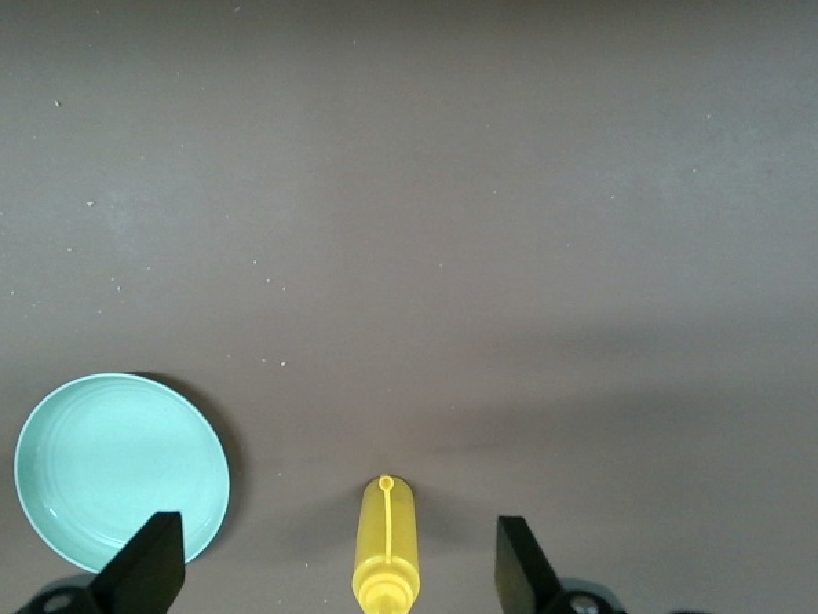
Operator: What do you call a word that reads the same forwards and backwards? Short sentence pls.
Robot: It's called a palindrome.
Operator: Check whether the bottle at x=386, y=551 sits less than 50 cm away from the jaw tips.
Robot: yep
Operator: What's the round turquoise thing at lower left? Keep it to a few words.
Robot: A plate or shallow dish
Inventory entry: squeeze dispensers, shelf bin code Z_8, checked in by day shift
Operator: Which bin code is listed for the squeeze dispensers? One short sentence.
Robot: The squeeze dispensers are listed under bin code Z_8.
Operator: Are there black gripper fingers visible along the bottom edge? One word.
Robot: Yes
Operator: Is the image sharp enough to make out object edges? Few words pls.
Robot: Yes, reasonably sharp
